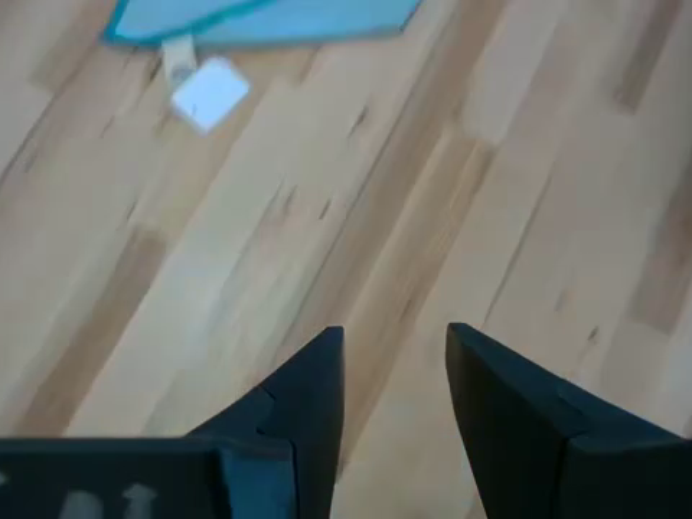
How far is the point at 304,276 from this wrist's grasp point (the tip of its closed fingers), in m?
0.22

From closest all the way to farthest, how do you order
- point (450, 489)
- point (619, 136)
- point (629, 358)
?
point (450, 489) → point (629, 358) → point (619, 136)

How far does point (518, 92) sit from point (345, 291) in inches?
8.16

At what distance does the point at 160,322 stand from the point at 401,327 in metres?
0.17

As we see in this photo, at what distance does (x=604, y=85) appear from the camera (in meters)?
0.37

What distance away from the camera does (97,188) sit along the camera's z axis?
12.97 inches

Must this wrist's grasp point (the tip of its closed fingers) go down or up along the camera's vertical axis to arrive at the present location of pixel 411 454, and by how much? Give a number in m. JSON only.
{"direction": "down", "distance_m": 0.112}

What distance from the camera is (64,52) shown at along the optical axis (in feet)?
1.13

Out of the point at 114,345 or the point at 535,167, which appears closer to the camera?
the point at 114,345

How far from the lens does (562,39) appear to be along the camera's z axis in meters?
0.38

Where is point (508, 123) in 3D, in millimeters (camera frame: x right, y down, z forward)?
(125, -105, 359)

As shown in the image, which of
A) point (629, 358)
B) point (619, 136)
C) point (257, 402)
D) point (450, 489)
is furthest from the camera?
point (619, 136)

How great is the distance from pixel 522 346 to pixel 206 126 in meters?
0.28

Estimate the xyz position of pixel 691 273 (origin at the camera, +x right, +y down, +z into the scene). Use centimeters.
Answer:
(26.2, 1.0, 34.8)

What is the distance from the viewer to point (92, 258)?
321 millimetres

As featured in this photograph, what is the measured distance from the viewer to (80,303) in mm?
316

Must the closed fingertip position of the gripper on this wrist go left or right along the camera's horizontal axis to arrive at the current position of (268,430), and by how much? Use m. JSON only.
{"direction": "left", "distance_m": 0.021}

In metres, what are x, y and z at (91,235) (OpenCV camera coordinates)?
(-0.177, -0.016, 0.324)

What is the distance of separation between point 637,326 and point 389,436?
0.20 meters

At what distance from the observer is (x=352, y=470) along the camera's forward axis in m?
0.31

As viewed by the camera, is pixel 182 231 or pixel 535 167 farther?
pixel 535 167

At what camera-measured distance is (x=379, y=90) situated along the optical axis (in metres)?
0.36

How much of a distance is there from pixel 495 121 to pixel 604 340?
0.598 feet

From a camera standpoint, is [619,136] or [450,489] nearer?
[450,489]

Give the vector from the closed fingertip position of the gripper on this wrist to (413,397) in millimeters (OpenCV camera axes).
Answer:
(35, 75, 211)

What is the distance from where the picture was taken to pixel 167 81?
0.35m
